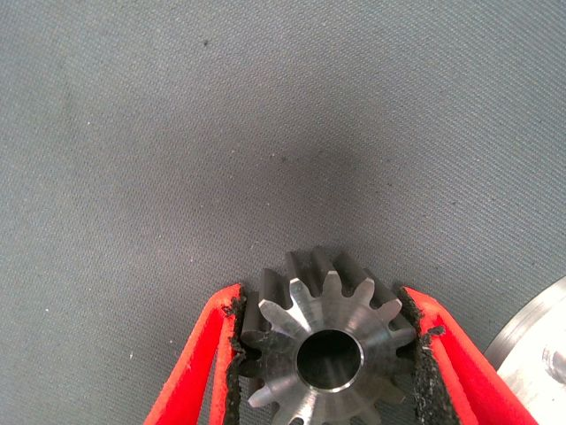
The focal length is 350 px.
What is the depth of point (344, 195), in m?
0.098
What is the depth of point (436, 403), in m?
0.069
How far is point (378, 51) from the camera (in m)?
0.094
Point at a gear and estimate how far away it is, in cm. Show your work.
Pixel: (329, 347)
Edges: (241, 336), (415, 336)
Apparent size = 415 - 241 = 174 px
Real size: about 4.0 cm
Depth = focal length * real size / apparent size = 350 * 4.0 / 174 = 8.0 cm
